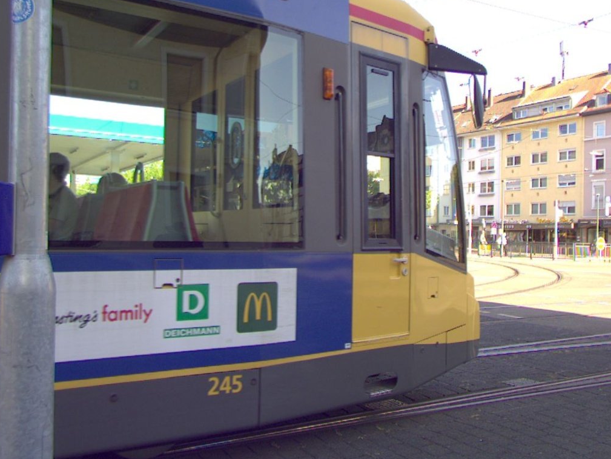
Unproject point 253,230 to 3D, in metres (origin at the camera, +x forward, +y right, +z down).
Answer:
(3.42, -0.30, 0.00)

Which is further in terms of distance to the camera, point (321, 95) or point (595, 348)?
point (595, 348)

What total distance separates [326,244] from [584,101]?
6876 centimetres

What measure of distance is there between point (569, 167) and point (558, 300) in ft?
193

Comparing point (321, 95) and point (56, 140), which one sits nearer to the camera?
point (56, 140)

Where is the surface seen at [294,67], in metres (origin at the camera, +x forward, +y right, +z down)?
(3.65, -0.07, -0.96)

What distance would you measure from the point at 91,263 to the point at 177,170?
207cm

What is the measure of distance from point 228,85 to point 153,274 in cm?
112

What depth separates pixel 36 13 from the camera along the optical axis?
1635 millimetres

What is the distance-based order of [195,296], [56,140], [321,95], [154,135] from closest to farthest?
1. [56,140]
2. [195,296]
3. [321,95]
4. [154,135]

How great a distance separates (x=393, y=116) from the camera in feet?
15.0

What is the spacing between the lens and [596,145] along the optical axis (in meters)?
62.9

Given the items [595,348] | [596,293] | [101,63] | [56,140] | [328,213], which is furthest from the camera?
[596,293]

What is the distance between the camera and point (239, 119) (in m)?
3.31

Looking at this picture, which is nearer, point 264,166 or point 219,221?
point 264,166

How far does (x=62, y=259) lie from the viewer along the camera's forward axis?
2.82 meters

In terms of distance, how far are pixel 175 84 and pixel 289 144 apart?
220 cm

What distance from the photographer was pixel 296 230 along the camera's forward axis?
3.66 metres

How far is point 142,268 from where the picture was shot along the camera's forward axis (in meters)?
3.04

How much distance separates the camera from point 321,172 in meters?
3.81

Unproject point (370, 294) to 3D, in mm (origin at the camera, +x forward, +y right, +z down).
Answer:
(4020, 430, 418)

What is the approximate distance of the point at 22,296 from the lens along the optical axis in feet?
8.90

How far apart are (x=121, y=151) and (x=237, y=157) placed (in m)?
2.51
